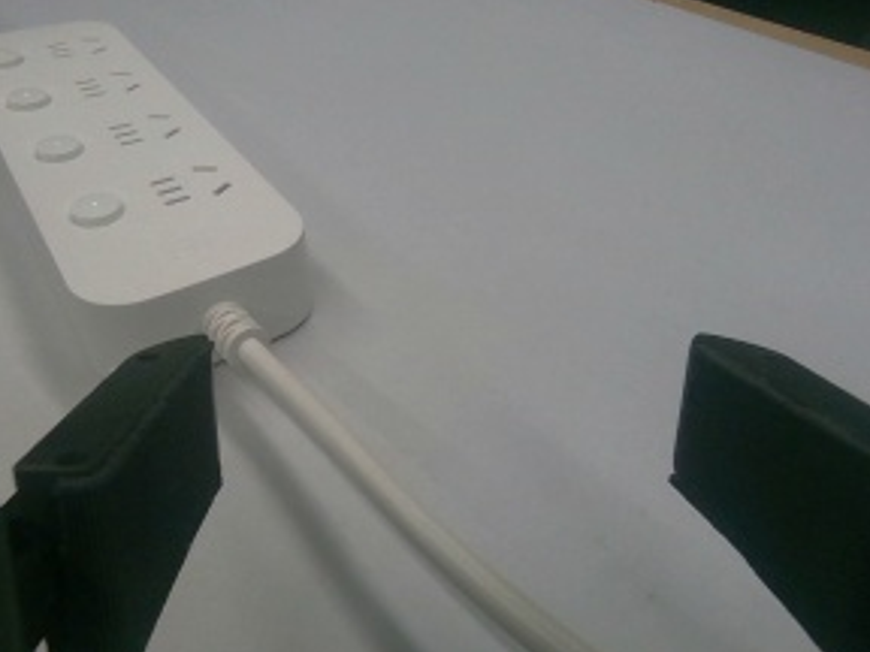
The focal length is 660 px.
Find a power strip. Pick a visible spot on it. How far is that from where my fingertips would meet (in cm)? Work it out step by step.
Where the fingertips would meet: at (425, 369), depth: about 11.2 cm
Power strip: at (167, 224), depth: about 18.7 cm
Forward = object depth - fingertip depth = 18.7 - 11.2 = 7.5 cm
Right of the fingertips: about -6.8 cm
Down from the fingertips: about -3.7 cm
Total distance = sqrt(forward^2 + right^2 + down^2) = sqrt(7.5^2 + (-6.8)^2 + (-3.7)^2) = 10.8 cm
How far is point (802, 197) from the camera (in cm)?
27.4
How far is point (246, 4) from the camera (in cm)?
41.0
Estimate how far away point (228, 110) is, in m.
0.307
